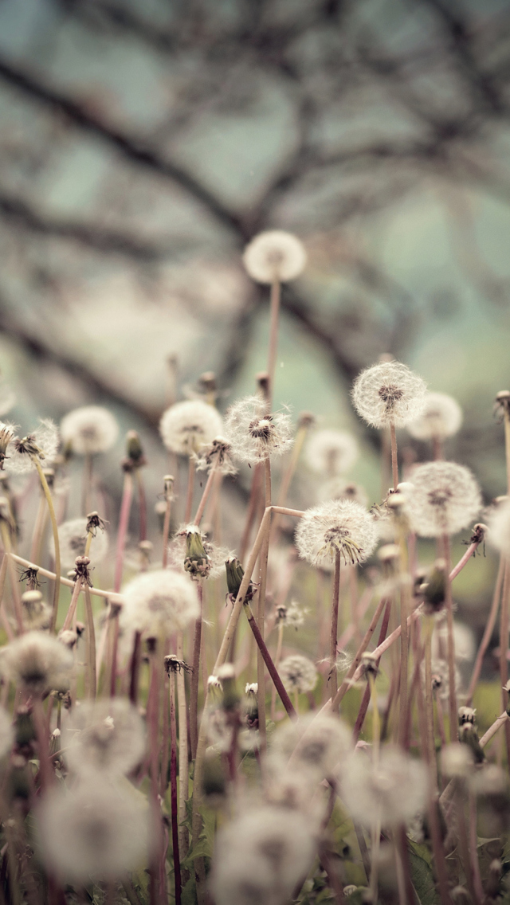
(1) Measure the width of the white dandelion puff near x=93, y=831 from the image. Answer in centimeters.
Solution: 4.0 cm
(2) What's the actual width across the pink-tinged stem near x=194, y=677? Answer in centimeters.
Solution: 0.4 cm
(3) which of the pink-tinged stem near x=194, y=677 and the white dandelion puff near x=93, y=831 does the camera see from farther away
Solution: the pink-tinged stem
